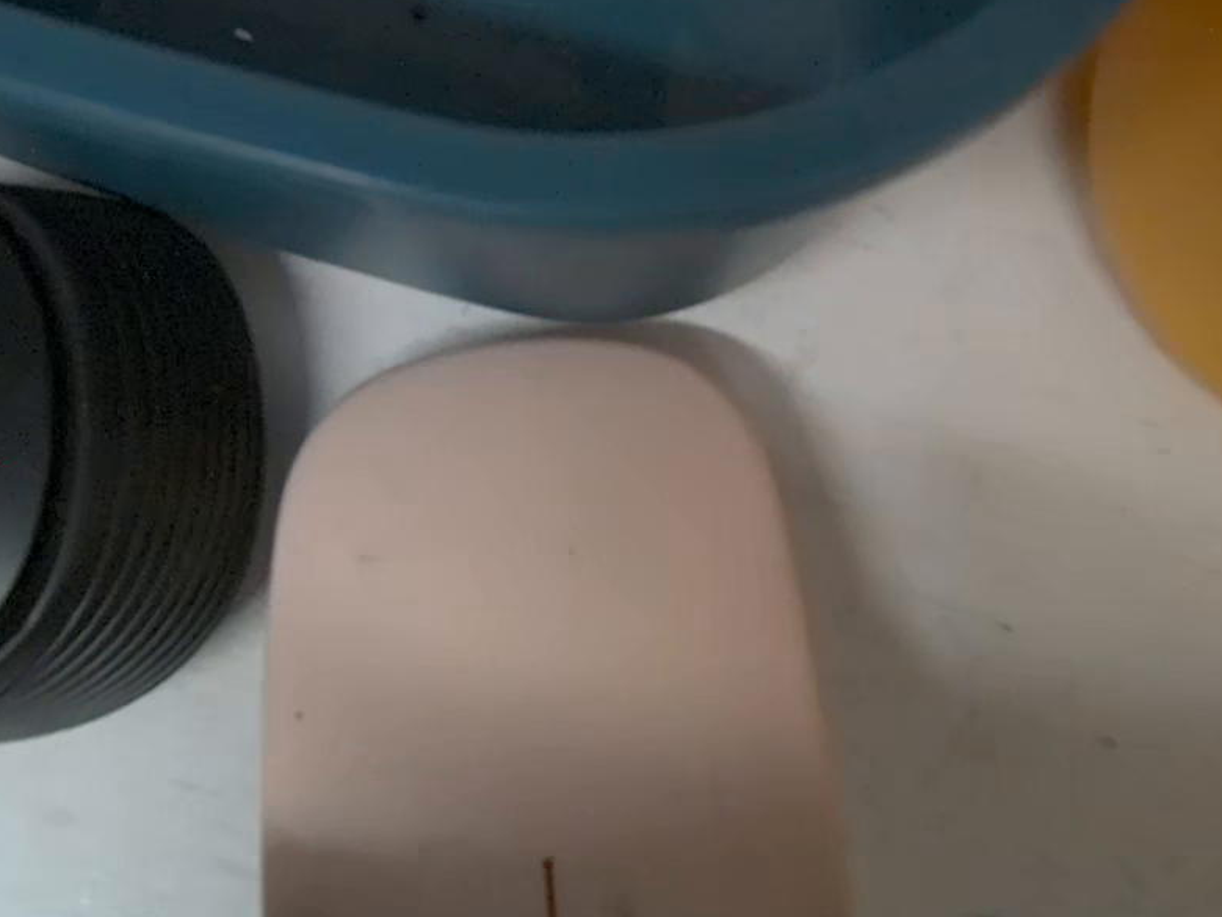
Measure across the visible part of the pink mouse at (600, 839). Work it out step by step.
True span ≈ 5.5 cm
Edge pixels: (262, 858), (844, 827)
Span in the image = √((844 − 262)² + (858 − 827)²) = 583 px
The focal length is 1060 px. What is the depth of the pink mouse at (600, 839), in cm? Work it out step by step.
Distance = focal length × true span ÷ span in the image = 1060 × 5.5 ÷ 583 = 10.0 cm
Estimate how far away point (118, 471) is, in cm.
10.4
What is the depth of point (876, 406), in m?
0.131
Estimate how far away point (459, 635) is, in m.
0.106
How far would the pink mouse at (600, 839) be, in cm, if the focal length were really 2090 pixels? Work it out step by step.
Distance = focal length × true span ÷ span in the image = 2090 × 5.5 ÷ 583 = 19.7 cm
